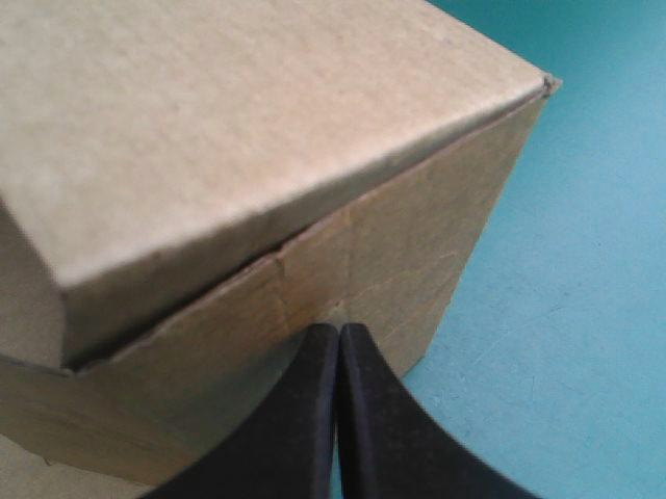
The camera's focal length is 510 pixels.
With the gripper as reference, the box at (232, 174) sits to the left.
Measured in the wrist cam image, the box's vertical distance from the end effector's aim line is 52 mm up.
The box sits 82 mm from the camera.
